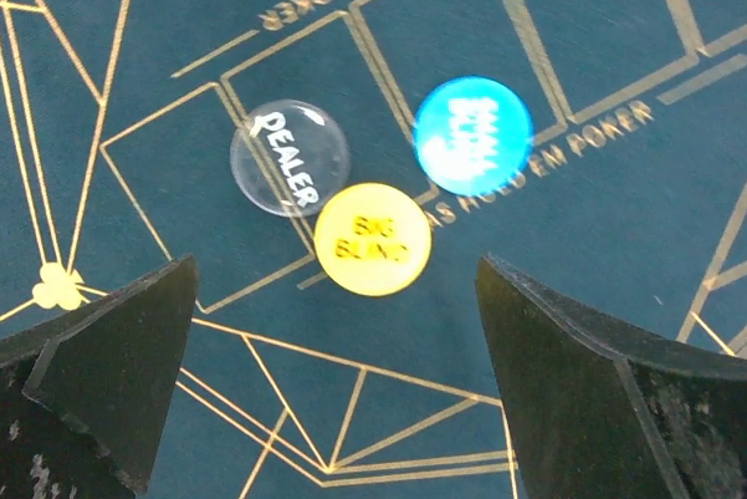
Distance from the fingertips to the blue disc located at (475,132): 101 mm.
Relative to my fingers, the yellow disc located at (372,237) is on my right.
The along-axis distance from the fingertips to the yellow disc located at (372,237) works out to 48 mm.
